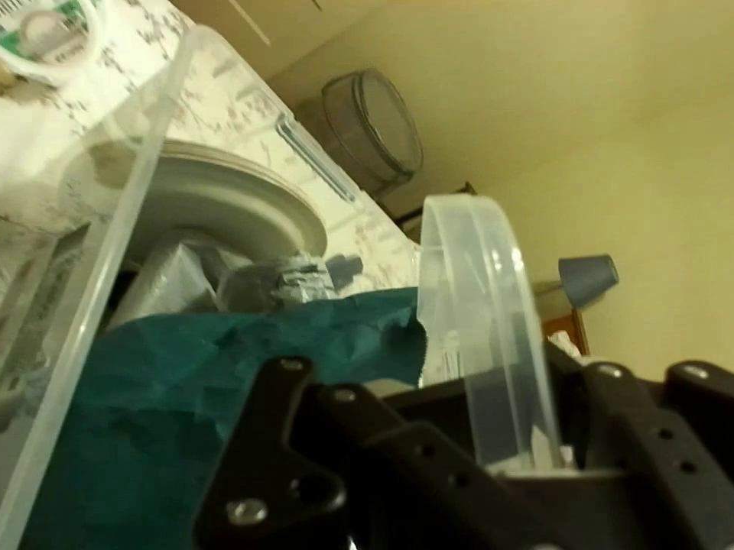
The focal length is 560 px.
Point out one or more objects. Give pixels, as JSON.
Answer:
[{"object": "pale bowl", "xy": [227, 198]}]

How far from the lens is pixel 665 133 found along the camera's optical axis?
6.951 feet

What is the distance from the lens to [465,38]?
2.02 metres

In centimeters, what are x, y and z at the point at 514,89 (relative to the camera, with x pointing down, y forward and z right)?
(-73.4, 218.2, 58.3)

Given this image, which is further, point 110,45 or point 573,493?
point 110,45

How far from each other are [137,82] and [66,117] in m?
0.13

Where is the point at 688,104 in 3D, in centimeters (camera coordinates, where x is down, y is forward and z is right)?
(-67.2, 210.6, 126.0)

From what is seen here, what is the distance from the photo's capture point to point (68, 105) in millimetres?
664

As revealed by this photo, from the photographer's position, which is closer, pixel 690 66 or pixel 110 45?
pixel 110 45

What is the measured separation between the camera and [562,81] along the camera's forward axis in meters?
2.12

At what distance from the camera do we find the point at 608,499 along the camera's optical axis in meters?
0.09

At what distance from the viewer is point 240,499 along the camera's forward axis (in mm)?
87

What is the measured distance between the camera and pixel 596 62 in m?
2.04

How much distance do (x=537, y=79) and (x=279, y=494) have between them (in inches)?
90.26

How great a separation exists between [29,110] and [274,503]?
669 mm

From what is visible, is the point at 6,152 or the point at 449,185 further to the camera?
the point at 449,185

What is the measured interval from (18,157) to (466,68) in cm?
181.7

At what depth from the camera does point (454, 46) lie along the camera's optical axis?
2046mm
